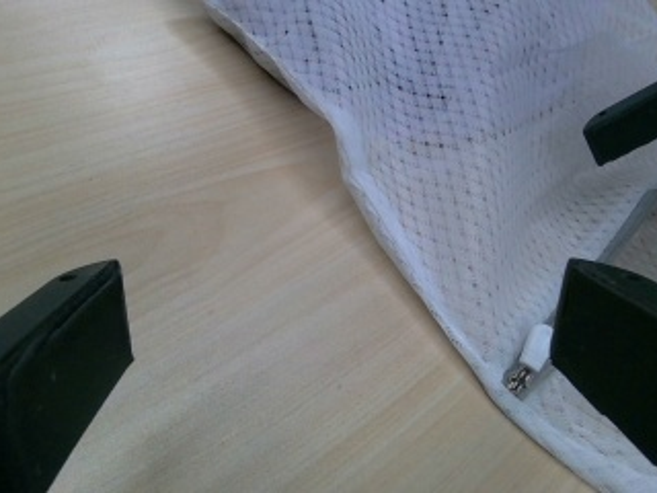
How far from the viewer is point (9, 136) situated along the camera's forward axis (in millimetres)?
182

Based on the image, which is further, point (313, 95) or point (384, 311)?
point (313, 95)

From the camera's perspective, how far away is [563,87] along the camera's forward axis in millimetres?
270

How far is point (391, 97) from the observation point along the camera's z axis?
234 mm

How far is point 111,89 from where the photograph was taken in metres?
0.212

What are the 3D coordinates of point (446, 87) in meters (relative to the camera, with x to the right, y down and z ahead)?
(0.062, -0.085, 0.242)

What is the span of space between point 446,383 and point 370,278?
0.167 ft

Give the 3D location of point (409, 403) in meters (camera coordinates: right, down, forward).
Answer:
(0.030, 0.058, 0.168)

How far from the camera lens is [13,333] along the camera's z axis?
60 millimetres

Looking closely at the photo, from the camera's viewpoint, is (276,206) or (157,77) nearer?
(276,206)

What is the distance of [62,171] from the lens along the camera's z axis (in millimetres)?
180

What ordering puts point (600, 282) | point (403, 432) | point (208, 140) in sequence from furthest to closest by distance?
point (208, 140), point (403, 432), point (600, 282)

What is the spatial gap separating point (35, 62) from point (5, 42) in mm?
22

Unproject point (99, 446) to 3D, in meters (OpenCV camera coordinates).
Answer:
(-0.071, 0.062, 0.133)

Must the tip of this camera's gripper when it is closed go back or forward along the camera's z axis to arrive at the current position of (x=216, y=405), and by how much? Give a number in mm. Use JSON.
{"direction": "forward", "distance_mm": 35}

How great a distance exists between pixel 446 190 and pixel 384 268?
0.052 m

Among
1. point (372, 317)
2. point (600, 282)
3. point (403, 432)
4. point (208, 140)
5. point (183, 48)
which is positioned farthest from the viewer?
point (183, 48)

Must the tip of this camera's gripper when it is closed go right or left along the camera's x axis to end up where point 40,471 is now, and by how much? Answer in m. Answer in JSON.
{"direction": "left", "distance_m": 0.043}

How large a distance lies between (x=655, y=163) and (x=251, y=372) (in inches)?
10.33

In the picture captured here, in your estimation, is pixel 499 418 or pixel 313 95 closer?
pixel 499 418

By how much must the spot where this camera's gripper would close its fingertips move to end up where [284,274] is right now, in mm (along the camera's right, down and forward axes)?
(-19, 4, 69)

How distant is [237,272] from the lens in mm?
177

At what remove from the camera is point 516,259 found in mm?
215

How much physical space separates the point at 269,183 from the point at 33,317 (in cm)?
14.8

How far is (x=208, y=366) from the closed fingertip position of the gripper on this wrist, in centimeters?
6.9

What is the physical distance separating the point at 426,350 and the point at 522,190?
0.351 feet

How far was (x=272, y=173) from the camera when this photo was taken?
0.209 m
